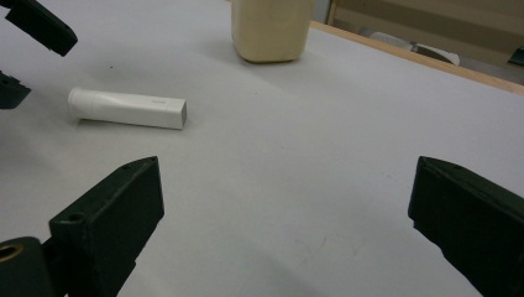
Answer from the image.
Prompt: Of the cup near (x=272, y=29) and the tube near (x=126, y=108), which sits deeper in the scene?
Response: Of the cup near (x=272, y=29) and the tube near (x=126, y=108), the more distant from the viewpoint is the cup.

